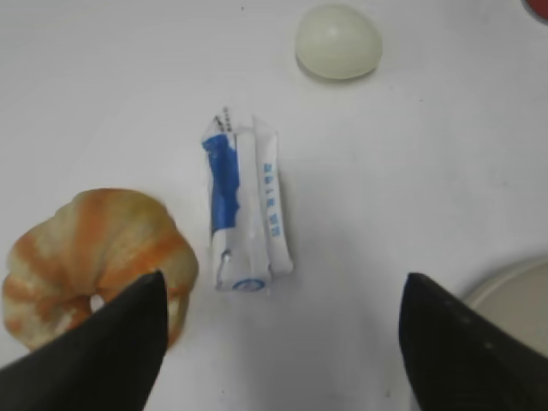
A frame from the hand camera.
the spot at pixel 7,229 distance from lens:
26.7 cm
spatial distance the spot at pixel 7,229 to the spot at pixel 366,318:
23.6 cm
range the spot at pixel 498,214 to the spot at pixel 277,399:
19.6 cm
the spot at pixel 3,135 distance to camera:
27.5 cm
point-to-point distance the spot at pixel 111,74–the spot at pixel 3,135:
7.9 cm
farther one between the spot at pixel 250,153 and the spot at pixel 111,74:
the spot at pixel 111,74
